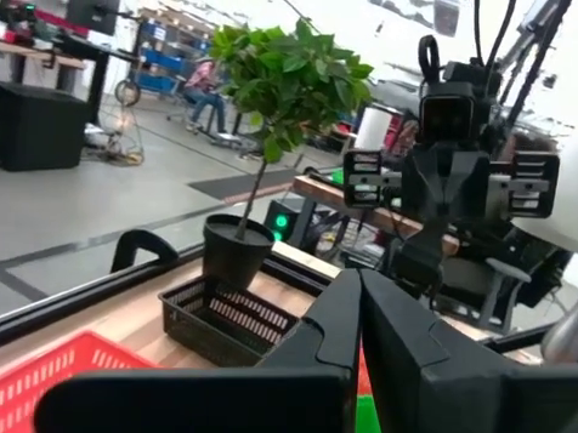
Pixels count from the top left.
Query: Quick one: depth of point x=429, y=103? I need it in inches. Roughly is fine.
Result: 15 inches
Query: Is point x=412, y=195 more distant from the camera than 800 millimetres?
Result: No
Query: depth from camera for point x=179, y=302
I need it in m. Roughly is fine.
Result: 0.53 metres
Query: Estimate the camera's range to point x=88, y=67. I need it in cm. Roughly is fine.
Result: 403 centimetres
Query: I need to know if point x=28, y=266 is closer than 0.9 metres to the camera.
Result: No
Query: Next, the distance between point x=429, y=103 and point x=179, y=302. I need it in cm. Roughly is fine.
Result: 39 centimetres
